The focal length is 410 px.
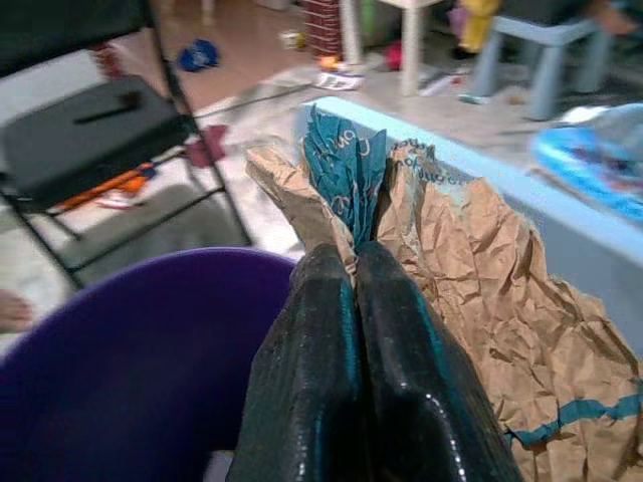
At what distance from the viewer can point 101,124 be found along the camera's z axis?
925 millimetres

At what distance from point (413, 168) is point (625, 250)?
150mm

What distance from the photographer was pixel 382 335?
0.209 ft

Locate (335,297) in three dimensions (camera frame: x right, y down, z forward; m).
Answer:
(0.002, 0.011, 0.068)

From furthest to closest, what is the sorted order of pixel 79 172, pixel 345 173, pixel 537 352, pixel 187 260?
pixel 79 172
pixel 187 260
pixel 345 173
pixel 537 352

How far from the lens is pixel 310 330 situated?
6.2cm

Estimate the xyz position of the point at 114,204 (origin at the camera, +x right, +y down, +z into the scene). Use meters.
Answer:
(-0.695, -0.102, 1.364)

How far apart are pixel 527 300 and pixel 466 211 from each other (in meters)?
0.029

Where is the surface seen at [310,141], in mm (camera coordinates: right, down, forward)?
(-3, -29, 128)

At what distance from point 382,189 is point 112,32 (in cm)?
88.8

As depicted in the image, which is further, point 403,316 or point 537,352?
point 537,352

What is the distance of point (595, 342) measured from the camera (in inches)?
3.60

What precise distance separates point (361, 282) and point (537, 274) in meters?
0.059

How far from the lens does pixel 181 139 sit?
0.918 m

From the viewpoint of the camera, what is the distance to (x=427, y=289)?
0.356ft

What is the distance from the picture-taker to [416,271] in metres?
0.113

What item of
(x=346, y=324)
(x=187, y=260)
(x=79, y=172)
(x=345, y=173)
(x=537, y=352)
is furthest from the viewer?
(x=79, y=172)

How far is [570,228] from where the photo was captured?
222 mm

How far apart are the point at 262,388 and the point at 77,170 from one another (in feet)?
3.069

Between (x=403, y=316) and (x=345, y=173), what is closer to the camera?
(x=403, y=316)

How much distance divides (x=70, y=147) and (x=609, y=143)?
3.727 ft

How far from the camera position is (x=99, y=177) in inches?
33.73

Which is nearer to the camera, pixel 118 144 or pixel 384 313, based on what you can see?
pixel 384 313
